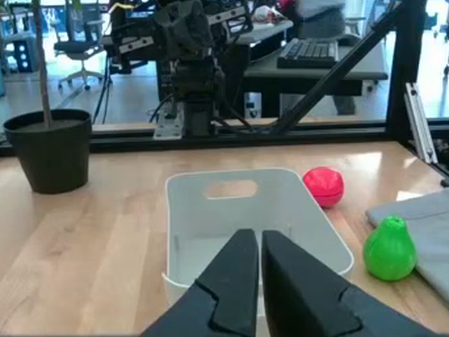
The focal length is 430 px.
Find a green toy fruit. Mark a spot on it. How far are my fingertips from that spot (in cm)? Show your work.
Where the fingertips would meet: at (262, 252), depth: about 11.0 cm
Green toy fruit: at (390, 255), depth: about 38.6 cm
Ahead = object depth - fingertip depth = 38.6 - 11.0 = 27.6 cm
Right of the fingertips: about 14.3 cm
Down from the fingertips: about 5.1 cm
Straight-line distance = sqrt(ahead^2 + right^2 + down^2) = sqrt(27.6^2 + 14.3^2 + 5.1^2) = 31.5 cm
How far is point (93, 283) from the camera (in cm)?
41.1
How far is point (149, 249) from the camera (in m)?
0.464
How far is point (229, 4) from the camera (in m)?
0.546
